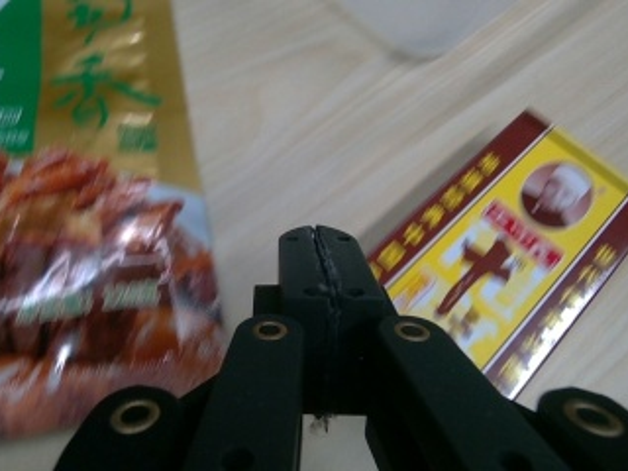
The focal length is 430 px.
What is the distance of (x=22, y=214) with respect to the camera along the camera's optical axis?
13.9 centimetres

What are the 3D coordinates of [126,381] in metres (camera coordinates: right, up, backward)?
(-0.060, -0.047, -0.131)

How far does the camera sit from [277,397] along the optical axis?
0.06m

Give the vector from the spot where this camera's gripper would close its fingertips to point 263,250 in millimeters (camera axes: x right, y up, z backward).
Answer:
(-19, 2, -45)

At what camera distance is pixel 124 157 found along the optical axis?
0.16m

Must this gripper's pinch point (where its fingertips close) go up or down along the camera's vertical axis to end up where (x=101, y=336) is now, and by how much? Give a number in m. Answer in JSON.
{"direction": "down", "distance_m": 0.025}

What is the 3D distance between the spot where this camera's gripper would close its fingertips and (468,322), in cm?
5.4

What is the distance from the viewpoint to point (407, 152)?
7.33 inches

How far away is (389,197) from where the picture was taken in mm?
176

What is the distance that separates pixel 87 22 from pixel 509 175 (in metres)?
0.19

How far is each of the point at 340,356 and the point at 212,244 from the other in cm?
9.1

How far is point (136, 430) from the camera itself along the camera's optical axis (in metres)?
0.05

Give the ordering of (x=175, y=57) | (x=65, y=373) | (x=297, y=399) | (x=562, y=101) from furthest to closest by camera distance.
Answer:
1. (x=562, y=101)
2. (x=175, y=57)
3. (x=65, y=373)
4. (x=297, y=399)

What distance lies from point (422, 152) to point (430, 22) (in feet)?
0.26

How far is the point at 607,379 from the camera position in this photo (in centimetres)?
15.7

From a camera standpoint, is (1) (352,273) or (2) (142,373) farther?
(2) (142,373)

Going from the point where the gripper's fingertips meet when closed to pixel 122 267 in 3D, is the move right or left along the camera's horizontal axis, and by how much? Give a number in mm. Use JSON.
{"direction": "left", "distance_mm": 65}

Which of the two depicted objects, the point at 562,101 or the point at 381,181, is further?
the point at 562,101

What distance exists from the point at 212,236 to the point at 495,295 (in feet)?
0.32

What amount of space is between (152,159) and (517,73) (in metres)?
0.18

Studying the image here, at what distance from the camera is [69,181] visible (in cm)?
14.7

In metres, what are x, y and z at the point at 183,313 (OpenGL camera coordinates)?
(-0.045, -0.027, -0.142)

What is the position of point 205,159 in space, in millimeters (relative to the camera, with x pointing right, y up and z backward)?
(-45, 31, -171)

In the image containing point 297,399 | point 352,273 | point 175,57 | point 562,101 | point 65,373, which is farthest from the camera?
point 562,101

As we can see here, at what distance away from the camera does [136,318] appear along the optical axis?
137 mm

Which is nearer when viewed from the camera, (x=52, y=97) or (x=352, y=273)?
(x=352, y=273)

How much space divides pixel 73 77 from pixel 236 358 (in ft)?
0.54
